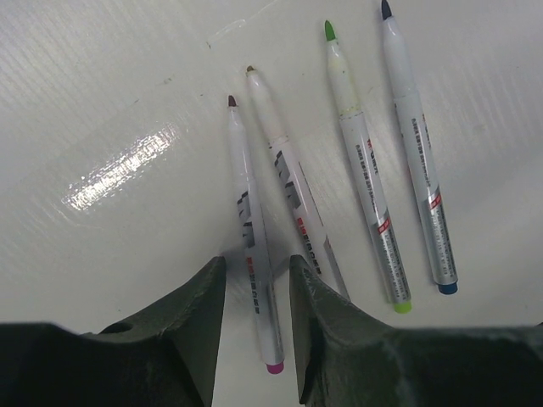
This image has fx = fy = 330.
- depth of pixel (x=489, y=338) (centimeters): 3.5
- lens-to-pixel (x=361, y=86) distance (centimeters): 13.3
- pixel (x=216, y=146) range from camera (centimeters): 13.3
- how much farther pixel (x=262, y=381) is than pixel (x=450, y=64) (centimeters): 4.1
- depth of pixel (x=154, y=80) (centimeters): 12.3
